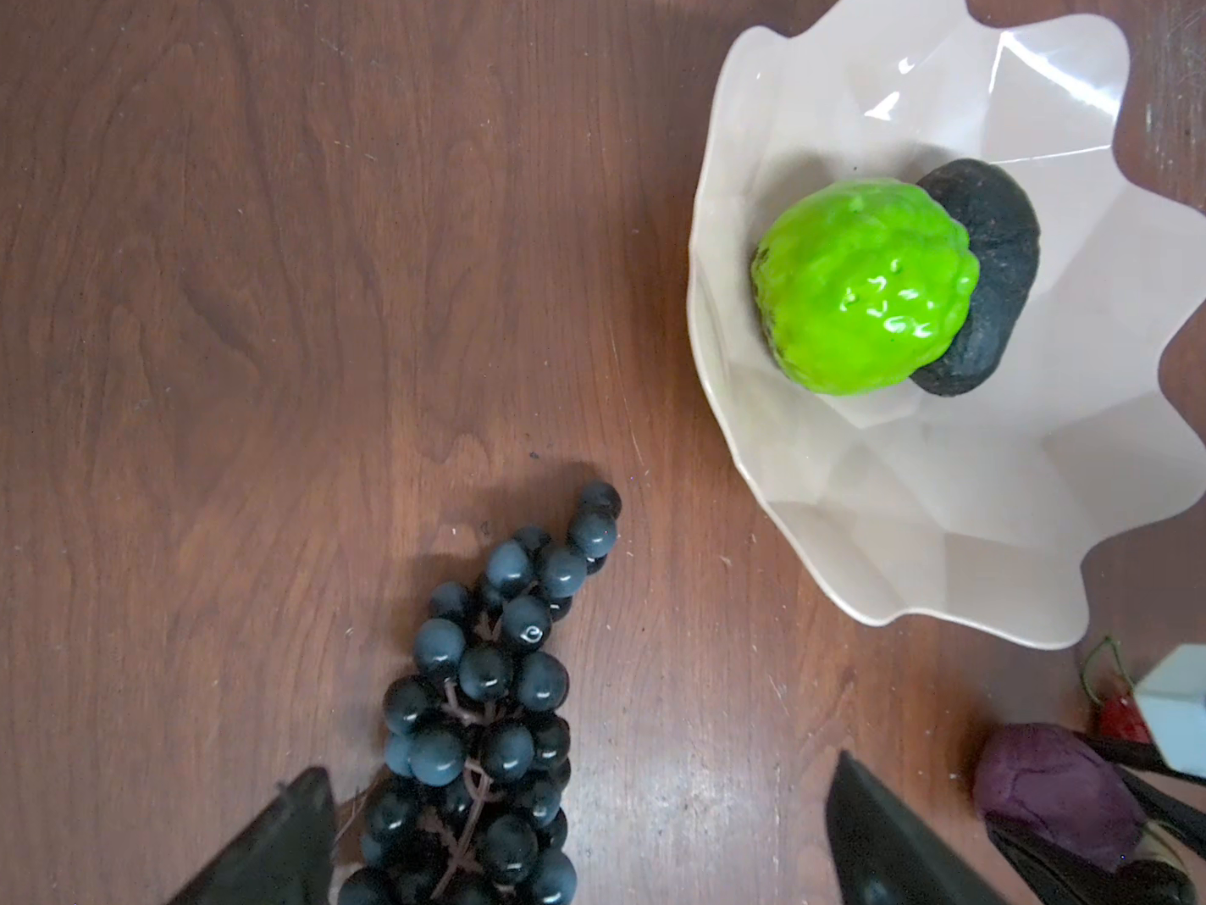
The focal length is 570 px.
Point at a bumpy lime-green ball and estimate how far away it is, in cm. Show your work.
Pixel: (865, 263)
Edges: (763, 322), (968, 244)
Apparent size = √((968 − 763)² + (322 − 244)²) = 219 px
Physical size ≈ 8.0 cm
Depth = focal length × physical size ÷ apparent size = 570 × 8.0 ÷ 219 = 20.8 cm
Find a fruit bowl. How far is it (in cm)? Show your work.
Pixel: (945, 506)
Edges: (934, 616), (969, 16)
Apparent size = √((969 − 934)² + (616 − 16)²) = 601 px
Physical size ≈ 24.7 cm
Depth = focal length × physical size ÷ apparent size = 570 × 24.7 ÷ 601 = 23.4 cm
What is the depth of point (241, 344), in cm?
21.5
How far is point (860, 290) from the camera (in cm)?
20.8
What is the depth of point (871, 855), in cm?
7.9
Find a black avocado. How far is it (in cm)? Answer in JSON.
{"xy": [973, 188], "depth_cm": 23.6}
